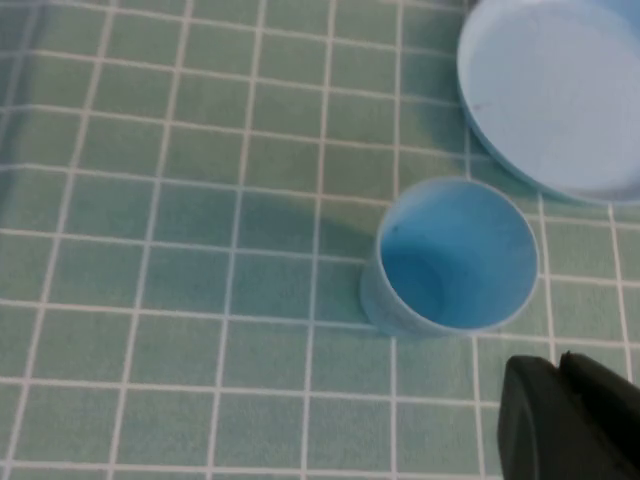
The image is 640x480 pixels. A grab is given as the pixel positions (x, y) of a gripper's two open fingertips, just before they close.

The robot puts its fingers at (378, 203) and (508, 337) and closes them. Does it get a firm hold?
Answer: Yes

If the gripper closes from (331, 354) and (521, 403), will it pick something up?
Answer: No

